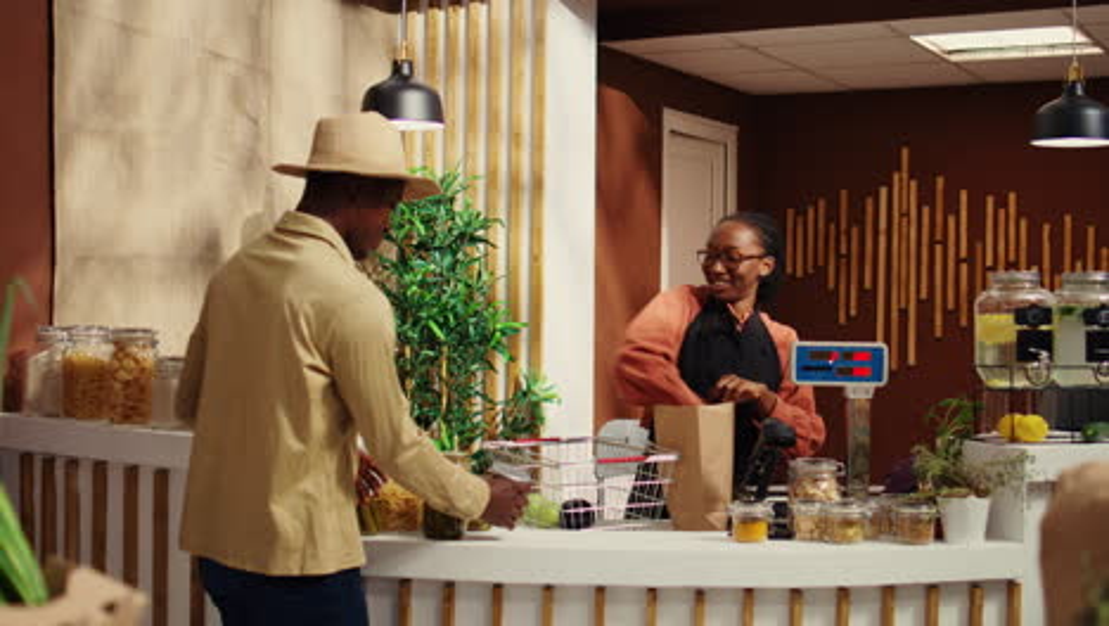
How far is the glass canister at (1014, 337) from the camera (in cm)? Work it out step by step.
Opposite edges: (1014, 270), (1014, 388)
Physical size ≈ 23.7 cm
Apparent size = 388 - 270 = 118 px
Focal length ≈ 1500 px
Distance = focal length · physical size / apparent size = 1500 · 23.7 / 118 = 301.3 cm
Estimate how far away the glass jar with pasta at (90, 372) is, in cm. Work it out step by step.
Opposite edges: (90, 325), (81, 419)
Physical size ≈ 24.0 cm
Apparent size = √((90 - 81)² + (419 - 325)²) = 94 px
Distance = focal length · physical size / apparent size = 1500 · 24.0 / 94 = 383.0 cm
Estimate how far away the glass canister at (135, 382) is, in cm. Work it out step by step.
Opposite edges: (136, 328), (126, 424)
Physical size ≈ 23.9 cm
Apparent size = √((136 - 126)² + (424 - 328)²) = 97 px
Distance = focal length · physical size / apparent size = 1500 · 23.9 / 97 = 369.6 cm
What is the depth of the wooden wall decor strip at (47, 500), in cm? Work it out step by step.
Opposite edges: (48, 456), (48, 555)
Physical size ≈ 25.9 cm
Apparent size = 555 - 456 = 99 px
Distance = focal length · physical size / apparent size = 1500 · 25.9 / 99 = 392.4 cm
